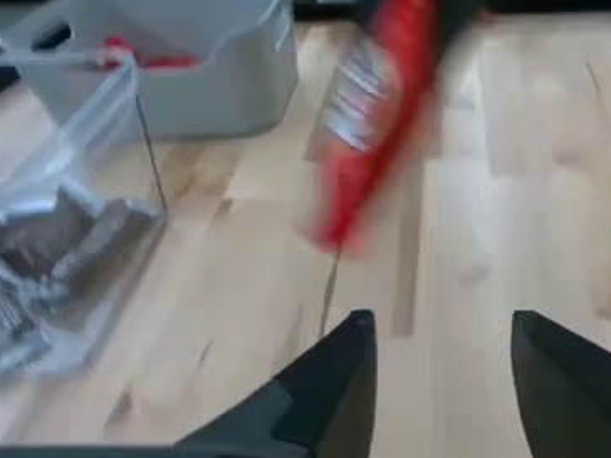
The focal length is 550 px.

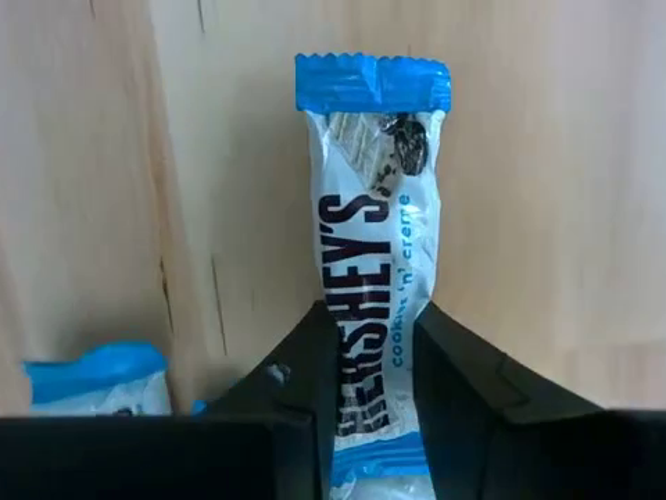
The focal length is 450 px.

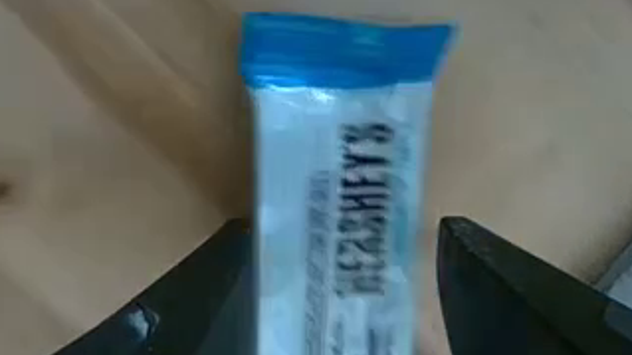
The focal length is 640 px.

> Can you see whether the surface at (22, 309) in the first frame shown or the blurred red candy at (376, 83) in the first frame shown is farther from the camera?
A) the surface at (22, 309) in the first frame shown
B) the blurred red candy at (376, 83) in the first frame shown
A
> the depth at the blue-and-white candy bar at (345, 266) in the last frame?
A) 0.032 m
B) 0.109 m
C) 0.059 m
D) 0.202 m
B
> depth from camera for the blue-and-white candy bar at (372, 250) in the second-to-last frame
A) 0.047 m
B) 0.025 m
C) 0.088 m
C
